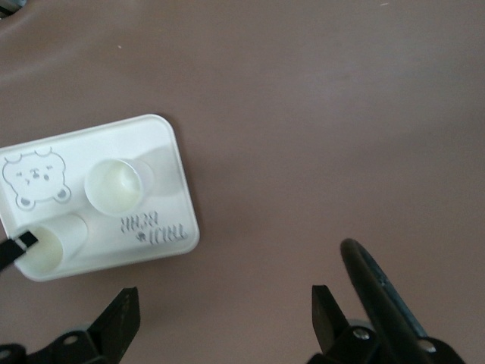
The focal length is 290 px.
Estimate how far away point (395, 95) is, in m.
0.429
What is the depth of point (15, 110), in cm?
44.4
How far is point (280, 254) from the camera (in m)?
0.477
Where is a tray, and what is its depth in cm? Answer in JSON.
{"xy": [162, 229], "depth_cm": 46.9}
